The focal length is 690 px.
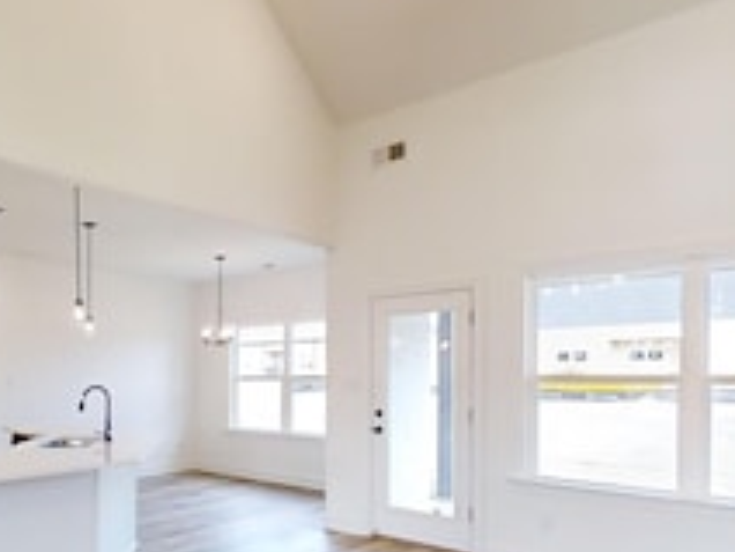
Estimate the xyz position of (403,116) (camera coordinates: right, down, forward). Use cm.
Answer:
(11, -123, 609)

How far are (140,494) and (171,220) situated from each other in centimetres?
337

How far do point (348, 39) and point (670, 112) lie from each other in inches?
87.1

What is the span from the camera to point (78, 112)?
4.04 m

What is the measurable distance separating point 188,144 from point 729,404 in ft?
12.4

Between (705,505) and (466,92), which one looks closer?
(705,505)

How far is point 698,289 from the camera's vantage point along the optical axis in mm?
4942

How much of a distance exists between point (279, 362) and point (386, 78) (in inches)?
147

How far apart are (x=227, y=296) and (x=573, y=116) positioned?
184 inches

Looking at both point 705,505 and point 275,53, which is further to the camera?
point 275,53

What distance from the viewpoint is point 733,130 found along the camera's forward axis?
4929 mm

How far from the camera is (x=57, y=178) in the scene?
400 centimetres

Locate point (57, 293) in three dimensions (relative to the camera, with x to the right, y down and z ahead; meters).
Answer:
(-3.56, 0.18, 7.10)

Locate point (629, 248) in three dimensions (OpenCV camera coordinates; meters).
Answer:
(1.48, -0.11, 5.10)

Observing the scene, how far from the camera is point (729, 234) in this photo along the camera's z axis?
483cm

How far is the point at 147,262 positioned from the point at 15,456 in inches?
156

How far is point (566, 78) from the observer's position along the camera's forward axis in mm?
5450

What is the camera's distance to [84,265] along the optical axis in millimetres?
7106

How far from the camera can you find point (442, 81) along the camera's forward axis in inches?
230

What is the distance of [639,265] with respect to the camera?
16.7 ft

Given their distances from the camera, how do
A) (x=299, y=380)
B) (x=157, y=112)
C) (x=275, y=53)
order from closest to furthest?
(x=157, y=112) < (x=275, y=53) < (x=299, y=380)

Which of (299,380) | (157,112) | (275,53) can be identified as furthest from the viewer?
(299,380)

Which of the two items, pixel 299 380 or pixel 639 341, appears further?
pixel 299 380
